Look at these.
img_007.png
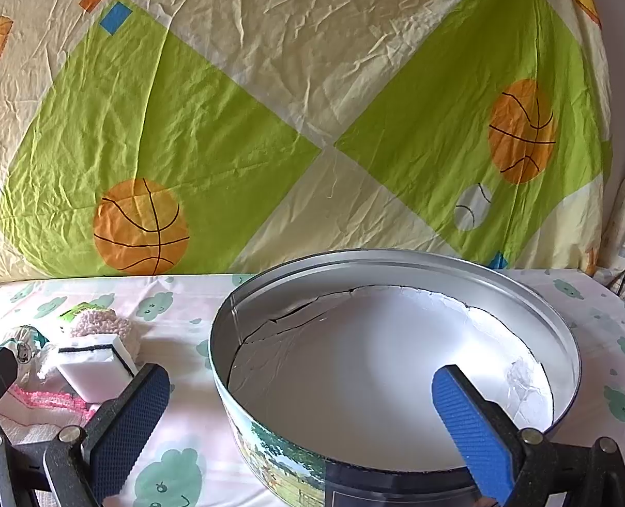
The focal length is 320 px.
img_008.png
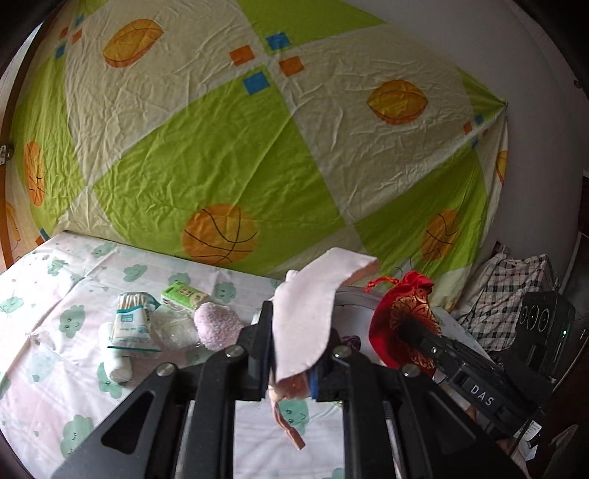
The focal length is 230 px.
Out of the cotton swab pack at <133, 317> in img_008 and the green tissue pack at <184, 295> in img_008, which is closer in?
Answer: The cotton swab pack, by the look of it.
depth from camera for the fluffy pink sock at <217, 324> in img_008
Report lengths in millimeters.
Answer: Approximately 272 mm.
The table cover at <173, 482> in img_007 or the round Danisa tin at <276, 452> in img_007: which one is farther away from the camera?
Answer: Farther: the table cover
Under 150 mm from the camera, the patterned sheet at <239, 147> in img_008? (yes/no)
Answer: no
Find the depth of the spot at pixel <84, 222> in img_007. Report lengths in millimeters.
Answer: It's about 356 mm away.
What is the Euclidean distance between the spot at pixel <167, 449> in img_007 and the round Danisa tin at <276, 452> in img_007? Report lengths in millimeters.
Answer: It comes to 106 mm.
